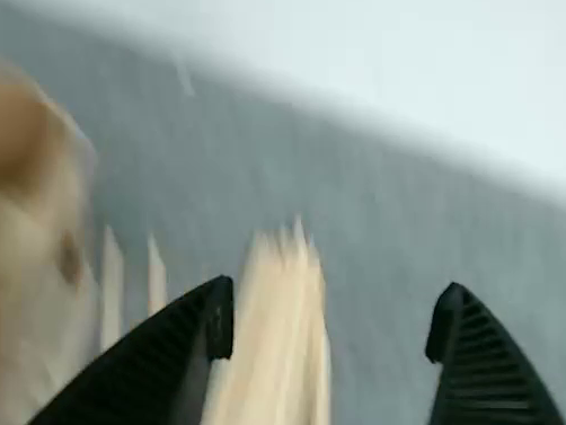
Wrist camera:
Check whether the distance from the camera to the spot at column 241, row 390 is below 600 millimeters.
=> Yes.
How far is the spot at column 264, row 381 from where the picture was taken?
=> 327 millimeters.
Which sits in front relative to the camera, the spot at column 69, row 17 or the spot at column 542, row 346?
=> The spot at column 542, row 346.
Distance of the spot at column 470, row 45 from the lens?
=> 412 millimeters.
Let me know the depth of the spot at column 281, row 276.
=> 369 millimeters.
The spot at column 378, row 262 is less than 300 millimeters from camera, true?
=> No.
